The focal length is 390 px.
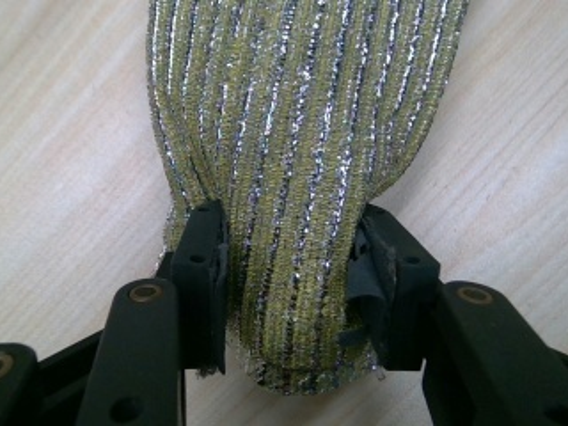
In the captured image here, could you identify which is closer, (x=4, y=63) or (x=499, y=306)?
(x=499, y=306)

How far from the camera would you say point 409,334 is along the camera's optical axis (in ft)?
0.254

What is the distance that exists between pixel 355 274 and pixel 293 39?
52 mm

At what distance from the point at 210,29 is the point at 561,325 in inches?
4.96

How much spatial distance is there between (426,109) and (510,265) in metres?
0.059

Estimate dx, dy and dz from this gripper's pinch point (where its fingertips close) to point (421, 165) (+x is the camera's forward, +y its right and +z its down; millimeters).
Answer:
(7, 41, -22)

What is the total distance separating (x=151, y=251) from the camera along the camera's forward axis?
0.395 feet

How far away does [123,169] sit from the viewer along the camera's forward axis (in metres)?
0.123

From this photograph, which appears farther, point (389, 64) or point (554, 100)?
point (554, 100)

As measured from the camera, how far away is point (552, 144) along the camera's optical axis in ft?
0.396

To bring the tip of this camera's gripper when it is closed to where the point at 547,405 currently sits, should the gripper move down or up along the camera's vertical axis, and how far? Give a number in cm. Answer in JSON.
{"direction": "down", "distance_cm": 1.7}

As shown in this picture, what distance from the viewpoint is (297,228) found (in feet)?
0.277

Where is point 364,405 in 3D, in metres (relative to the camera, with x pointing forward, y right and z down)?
(0.115, 0.024, 0.057)

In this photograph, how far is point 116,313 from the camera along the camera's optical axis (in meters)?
0.063

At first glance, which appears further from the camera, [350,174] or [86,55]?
[86,55]

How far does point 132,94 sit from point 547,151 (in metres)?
0.131

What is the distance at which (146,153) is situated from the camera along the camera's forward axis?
0.123 meters

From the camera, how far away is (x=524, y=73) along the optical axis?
122 mm

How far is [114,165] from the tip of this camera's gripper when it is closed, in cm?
6.2

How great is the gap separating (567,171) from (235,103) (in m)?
0.101

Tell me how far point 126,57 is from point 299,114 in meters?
0.077

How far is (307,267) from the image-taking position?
0.279 feet

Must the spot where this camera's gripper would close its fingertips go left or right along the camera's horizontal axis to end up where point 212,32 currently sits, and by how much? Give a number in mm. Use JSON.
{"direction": "left", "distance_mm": 18}

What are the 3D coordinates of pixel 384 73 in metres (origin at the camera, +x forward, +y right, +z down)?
(0.086, 0.022, -0.030)

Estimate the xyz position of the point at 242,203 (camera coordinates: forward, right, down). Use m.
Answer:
(0.087, -0.010, -0.002)
